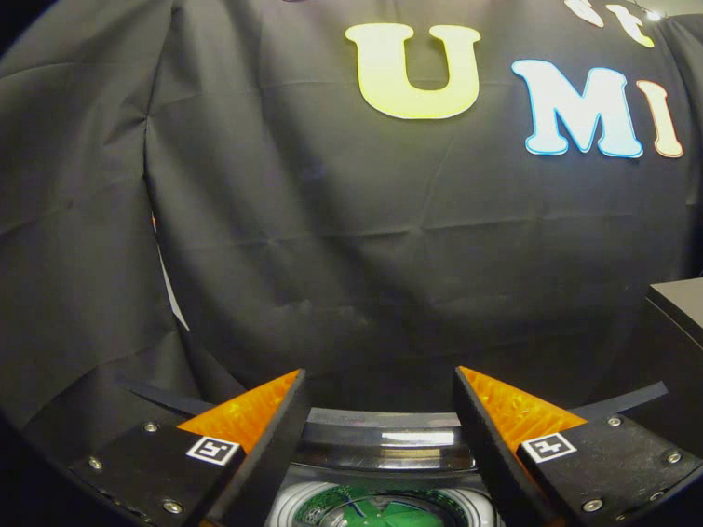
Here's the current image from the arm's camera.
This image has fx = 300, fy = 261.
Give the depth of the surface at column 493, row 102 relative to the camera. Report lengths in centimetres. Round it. 55 cm.
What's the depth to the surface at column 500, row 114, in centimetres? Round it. 56 cm.
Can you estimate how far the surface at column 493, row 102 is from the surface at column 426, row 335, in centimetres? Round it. 67 cm.
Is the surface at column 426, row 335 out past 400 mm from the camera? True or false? True.
